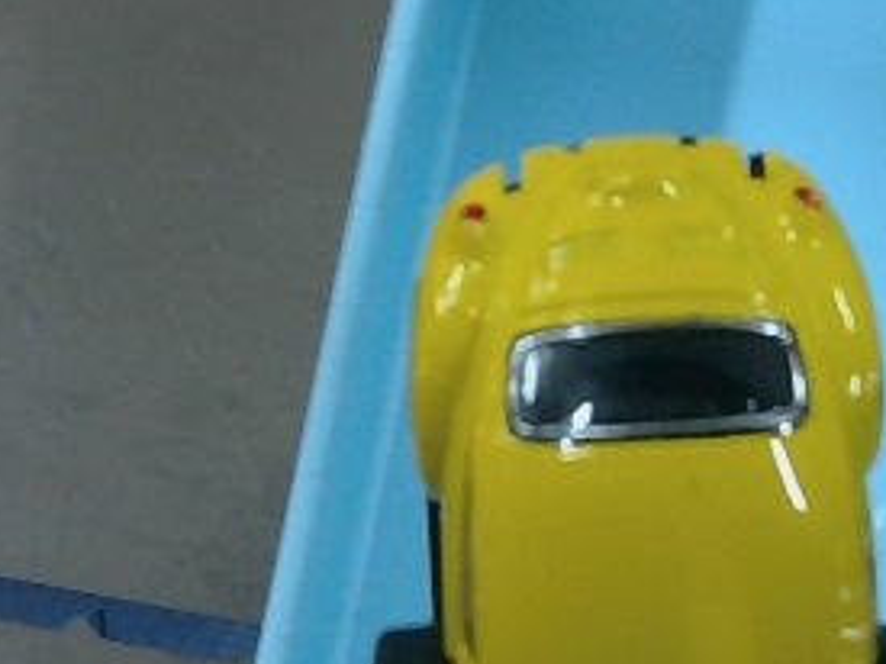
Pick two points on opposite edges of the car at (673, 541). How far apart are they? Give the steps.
Physical span ≈ 4.0 cm
Edge pixels: (436, 547), (868, 537)
Span in the image = sqrt((868 - 436)^2 + (547 - 537)^2) = 432 px
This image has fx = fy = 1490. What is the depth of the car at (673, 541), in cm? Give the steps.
Distance from the camera = focal length * physical span / span in the image = 1490 * 4.0 / 432 = 13.8 cm
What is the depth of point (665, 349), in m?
0.136
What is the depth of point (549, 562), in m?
0.133
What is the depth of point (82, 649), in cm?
34.2
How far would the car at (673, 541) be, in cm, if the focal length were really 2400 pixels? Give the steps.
Distance from the camera = focal length * physical span / span in the image = 2400 * 4.0 / 432 = 22.2 cm
